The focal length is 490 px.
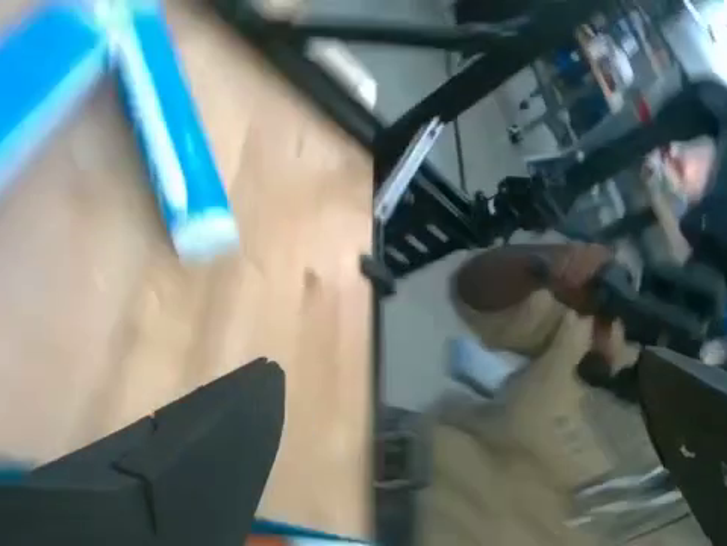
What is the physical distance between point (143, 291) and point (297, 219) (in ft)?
0.64

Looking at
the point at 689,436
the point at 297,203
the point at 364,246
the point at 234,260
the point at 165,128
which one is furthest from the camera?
the point at 364,246

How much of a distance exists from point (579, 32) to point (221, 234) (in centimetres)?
45.5

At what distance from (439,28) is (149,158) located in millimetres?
359

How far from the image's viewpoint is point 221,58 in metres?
0.53

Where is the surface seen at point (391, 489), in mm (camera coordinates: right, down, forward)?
(27, 202, 455)

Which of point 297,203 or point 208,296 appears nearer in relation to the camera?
point 208,296

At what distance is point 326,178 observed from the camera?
58.6 centimetres

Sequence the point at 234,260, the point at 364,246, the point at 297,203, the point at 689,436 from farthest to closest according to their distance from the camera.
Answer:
the point at 364,246, the point at 297,203, the point at 234,260, the point at 689,436

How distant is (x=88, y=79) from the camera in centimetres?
36.8

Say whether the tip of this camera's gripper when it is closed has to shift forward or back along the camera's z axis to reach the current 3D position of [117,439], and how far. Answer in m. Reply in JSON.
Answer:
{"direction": "back", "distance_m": 0.037}

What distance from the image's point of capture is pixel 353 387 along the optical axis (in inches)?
18.71

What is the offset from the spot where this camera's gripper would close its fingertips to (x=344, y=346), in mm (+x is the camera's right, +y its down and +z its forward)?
(-39, 53, 383)

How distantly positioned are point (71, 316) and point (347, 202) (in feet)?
1.13

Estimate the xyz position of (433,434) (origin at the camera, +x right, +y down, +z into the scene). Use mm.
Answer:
(78, 177, 531)

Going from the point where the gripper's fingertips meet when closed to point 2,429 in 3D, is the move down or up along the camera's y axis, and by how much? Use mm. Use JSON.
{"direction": "down", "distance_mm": 60}

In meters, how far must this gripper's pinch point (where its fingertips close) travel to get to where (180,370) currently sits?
0.29

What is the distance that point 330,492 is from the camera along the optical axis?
404 millimetres

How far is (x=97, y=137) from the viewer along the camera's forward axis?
379 mm

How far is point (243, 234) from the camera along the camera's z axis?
17.68 inches

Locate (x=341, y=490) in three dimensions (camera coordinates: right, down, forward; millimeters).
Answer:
(-18, 183, 413)

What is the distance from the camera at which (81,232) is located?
1.113ft

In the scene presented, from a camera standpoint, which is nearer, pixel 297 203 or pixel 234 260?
pixel 234 260

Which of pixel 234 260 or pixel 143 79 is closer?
pixel 143 79

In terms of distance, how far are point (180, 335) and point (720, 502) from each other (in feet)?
1.13

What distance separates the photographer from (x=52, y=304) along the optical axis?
30.8 centimetres

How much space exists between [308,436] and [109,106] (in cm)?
30.2
